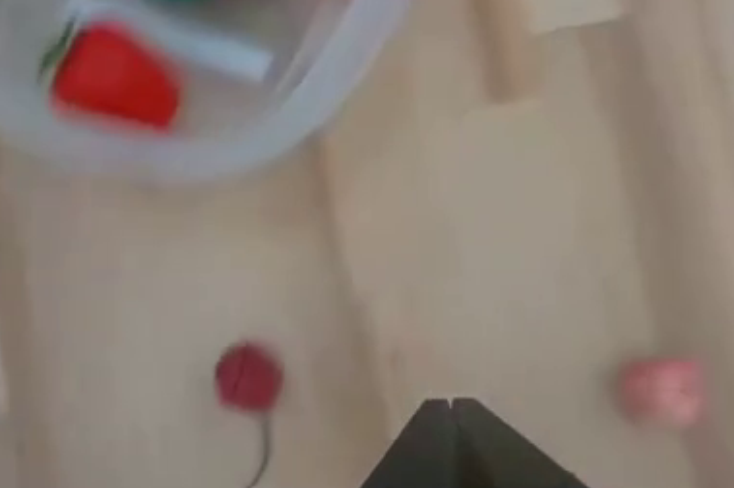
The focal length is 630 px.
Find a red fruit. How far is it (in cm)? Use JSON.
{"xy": [115, 82], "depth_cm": 22.6}
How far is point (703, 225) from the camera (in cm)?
24.5
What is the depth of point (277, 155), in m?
0.250
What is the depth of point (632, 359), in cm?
23.9
